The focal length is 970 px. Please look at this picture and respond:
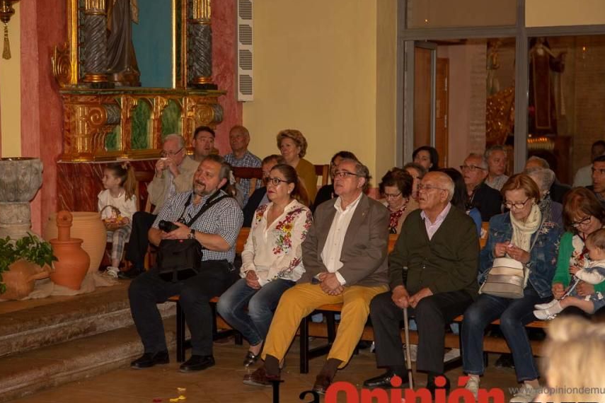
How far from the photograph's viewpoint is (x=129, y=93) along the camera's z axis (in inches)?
341

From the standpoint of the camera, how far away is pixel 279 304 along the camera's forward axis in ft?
19.1

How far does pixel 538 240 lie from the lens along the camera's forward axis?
5645 mm

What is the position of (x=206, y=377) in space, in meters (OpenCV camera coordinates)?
(-0.59, 1.08, 5.96)

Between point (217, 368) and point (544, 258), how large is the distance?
214cm

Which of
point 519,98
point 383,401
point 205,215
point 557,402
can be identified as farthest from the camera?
point 519,98

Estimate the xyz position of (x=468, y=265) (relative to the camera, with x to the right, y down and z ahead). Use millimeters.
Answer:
(968, 373, 5681)

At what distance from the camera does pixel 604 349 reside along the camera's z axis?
159 centimetres

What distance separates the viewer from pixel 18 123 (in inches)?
306

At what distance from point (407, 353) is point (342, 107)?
14.6 feet

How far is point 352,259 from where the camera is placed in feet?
19.3

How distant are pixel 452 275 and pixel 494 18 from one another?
4.52 meters

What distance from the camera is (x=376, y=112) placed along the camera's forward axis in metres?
9.57

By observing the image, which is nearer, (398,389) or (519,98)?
(398,389)

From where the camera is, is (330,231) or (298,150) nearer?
(330,231)

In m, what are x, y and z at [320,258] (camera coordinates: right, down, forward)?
(0.11, 0.35, 6.00)

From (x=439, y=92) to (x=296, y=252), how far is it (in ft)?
16.0

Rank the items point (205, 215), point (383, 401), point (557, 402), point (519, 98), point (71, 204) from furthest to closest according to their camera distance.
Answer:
point (519, 98)
point (71, 204)
point (205, 215)
point (383, 401)
point (557, 402)

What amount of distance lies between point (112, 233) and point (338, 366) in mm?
2948

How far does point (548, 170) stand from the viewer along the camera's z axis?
636cm

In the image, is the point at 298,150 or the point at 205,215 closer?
the point at 205,215

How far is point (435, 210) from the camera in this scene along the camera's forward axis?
5783 mm

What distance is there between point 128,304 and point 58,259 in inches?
23.1
